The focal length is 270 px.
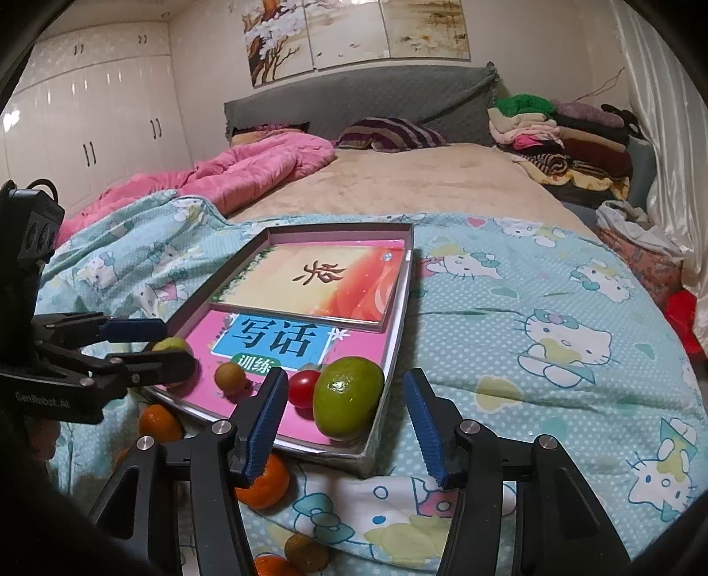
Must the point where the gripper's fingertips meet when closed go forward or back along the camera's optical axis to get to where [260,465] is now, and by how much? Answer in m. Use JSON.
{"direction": "back", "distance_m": 0.059}

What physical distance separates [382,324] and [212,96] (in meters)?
2.894

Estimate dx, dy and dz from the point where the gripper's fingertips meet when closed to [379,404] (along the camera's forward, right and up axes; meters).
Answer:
(0.016, 0.016, -0.020)

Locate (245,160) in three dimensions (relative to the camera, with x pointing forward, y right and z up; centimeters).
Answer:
(107.9, -47.8, 66.4)

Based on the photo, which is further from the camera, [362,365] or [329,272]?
[329,272]

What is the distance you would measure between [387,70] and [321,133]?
71.1cm

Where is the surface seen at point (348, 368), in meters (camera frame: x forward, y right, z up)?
(0.157, 0.000, -0.038)

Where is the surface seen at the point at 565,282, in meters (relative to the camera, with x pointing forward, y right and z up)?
(0.245, 0.254, 0.024)

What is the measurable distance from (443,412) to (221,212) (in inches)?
25.97

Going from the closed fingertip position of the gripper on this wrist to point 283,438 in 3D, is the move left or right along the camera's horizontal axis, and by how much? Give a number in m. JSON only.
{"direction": "left", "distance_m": 0.045}

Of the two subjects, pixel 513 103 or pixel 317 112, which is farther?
pixel 317 112

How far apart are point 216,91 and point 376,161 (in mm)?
2171

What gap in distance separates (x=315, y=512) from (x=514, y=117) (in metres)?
1.754

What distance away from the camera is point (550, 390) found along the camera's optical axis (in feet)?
0.470

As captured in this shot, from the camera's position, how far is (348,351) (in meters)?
0.223

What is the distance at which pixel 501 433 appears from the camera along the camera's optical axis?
14.0 cm

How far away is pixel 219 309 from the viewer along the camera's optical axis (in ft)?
0.957

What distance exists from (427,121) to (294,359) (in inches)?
74.78

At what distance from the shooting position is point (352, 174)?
82.2 centimetres

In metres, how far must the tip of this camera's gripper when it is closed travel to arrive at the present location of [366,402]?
0.025

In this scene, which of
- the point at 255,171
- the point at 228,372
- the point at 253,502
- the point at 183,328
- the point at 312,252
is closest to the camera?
the point at 253,502

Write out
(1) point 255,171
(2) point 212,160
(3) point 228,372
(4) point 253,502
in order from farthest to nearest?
1. (2) point 212,160
2. (1) point 255,171
3. (3) point 228,372
4. (4) point 253,502

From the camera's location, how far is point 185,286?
0.332m

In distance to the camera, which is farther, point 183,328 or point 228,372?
point 183,328

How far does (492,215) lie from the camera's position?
432 mm

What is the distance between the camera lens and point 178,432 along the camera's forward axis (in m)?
0.165

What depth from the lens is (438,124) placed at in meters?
1.488
